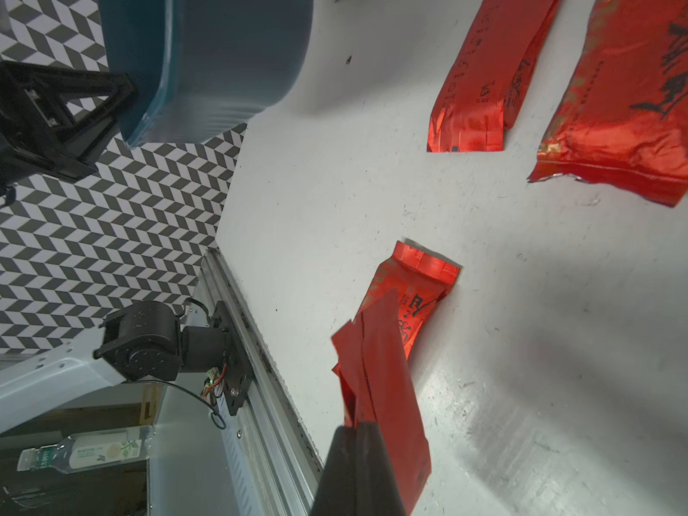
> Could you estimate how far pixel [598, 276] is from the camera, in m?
0.129 m.
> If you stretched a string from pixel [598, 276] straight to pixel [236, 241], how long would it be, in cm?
44.6 cm.
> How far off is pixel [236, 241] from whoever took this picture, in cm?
46.9 cm.
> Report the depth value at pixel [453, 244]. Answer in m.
0.179 m.
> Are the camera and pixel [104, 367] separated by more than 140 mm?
Yes.
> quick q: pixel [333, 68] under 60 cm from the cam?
Yes.
